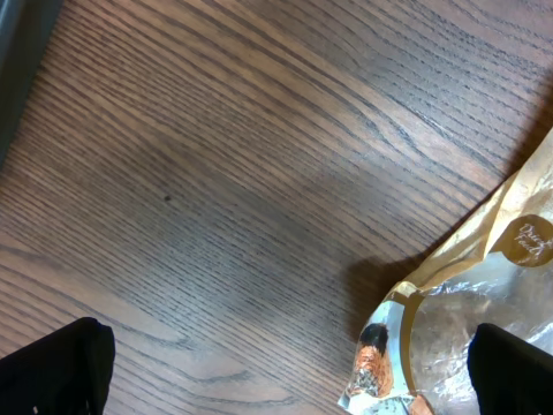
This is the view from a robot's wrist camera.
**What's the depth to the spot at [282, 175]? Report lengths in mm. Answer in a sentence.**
The range from the camera to the spot at [282, 175] is 186 mm.

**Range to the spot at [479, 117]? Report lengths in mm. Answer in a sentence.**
The spot at [479, 117] is at a depth of 171 mm.

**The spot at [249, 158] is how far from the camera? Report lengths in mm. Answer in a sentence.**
The distance from the camera to the spot at [249, 158] comes out to 186 mm.

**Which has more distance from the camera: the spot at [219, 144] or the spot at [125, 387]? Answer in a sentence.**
Looking at the spot at [125, 387] and the spot at [219, 144], the one further back is the spot at [125, 387].

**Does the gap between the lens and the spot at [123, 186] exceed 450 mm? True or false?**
false

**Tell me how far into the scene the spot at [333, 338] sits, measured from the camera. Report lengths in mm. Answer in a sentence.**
The camera is separated from the spot at [333, 338] by 204 mm.

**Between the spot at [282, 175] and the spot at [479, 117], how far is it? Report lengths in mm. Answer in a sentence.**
distance from the spot at [479, 117] to the spot at [282, 175] is roughly 97 mm

